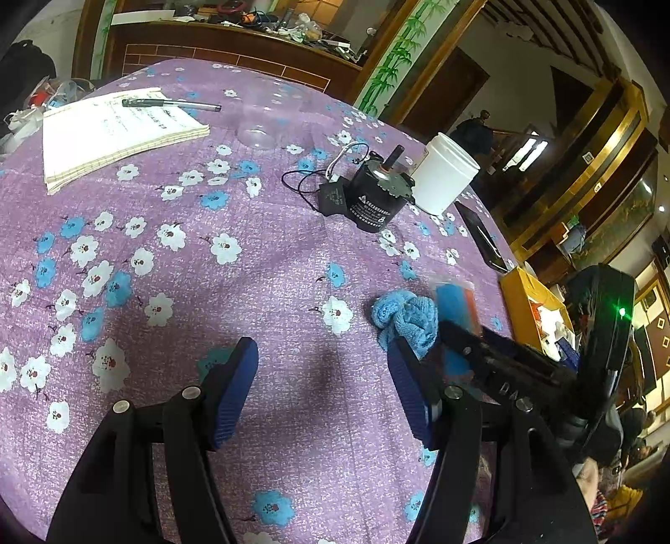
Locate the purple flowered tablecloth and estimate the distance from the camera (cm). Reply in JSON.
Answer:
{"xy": [251, 268], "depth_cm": 17.4}

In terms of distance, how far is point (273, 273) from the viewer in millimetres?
179

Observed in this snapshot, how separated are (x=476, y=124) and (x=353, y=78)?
2404 millimetres

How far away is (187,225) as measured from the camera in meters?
0.165

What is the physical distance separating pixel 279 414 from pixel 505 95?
5.846 meters

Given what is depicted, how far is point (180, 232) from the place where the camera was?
15.9 cm

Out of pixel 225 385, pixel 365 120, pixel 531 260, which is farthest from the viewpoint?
pixel 531 260

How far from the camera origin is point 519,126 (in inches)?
128.95

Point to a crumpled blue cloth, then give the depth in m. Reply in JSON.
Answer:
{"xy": [404, 320], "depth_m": 0.166}

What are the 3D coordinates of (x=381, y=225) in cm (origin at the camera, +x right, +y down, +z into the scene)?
(6.2, -5.0, 25.7)

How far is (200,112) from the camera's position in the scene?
0.265 m

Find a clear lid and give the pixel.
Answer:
(258, 136)

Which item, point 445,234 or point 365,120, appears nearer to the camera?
point 445,234

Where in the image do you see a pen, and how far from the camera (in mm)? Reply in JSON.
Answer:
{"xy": [148, 103], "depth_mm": 224}

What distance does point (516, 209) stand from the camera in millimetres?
1707

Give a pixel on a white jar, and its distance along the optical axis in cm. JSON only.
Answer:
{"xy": [444, 174], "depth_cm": 31.0}

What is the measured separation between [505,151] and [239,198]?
13.760 feet

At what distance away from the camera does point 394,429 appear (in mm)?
147

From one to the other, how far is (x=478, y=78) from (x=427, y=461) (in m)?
5.635

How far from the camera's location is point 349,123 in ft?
1.480

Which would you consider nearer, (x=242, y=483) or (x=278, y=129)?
(x=242, y=483)

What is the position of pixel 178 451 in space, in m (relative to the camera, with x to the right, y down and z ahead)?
(-0.038, 0.047, 0.048)
